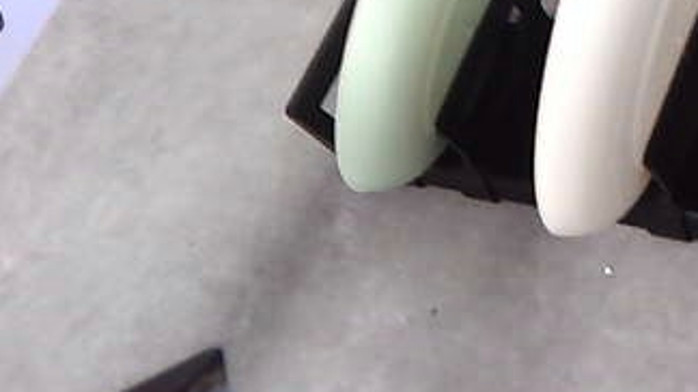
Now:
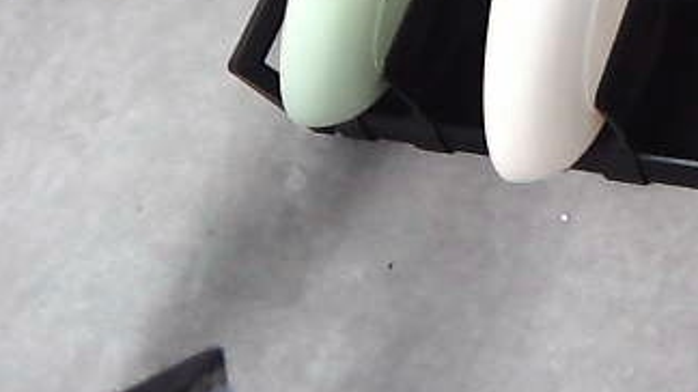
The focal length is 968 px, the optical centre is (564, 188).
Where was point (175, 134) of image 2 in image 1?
[229, 172]
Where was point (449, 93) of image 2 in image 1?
[497, 143]
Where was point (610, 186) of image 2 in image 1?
[655, 241]
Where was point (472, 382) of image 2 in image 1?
out of view
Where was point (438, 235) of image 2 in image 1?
[482, 283]
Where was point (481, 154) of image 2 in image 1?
[529, 204]
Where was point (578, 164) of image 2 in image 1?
[624, 219]
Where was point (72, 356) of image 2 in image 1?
[119, 387]
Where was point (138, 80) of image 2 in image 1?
[197, 118]
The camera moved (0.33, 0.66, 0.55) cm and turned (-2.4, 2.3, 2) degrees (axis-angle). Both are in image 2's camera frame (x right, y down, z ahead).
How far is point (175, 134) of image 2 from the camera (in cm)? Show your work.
Match in image 1: (229, 172)
Lens distortion: small
Without the rotation = (229, 172) rotated by (2.4, -2.3, -2) degrees = (183, 143)
Shift in y = 143 − 134 = 9 px, too small to triangulate
Depth ≈ 66.6 cm
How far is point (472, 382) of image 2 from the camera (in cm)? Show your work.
Match in image 1: out of view, so can't triangulate
Depth ≈ 48.4 cm
